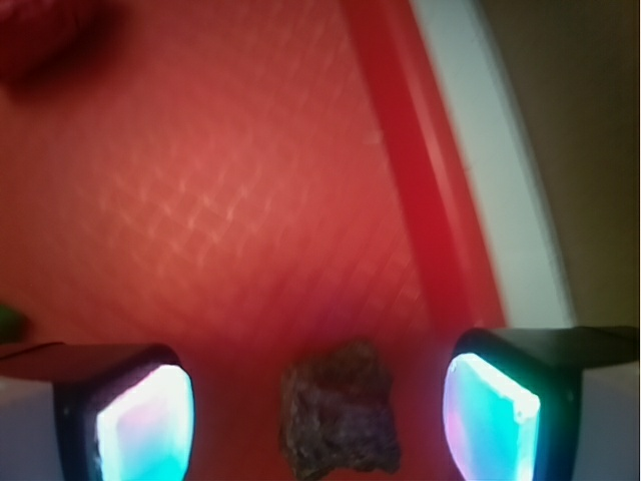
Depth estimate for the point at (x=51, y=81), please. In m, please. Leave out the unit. 0.106
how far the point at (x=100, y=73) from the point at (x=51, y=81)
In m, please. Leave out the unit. 0.017
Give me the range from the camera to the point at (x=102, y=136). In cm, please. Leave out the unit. 10.9
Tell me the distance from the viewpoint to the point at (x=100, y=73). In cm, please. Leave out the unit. 10.9
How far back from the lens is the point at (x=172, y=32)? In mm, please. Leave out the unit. 114
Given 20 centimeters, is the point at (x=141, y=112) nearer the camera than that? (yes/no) Yes
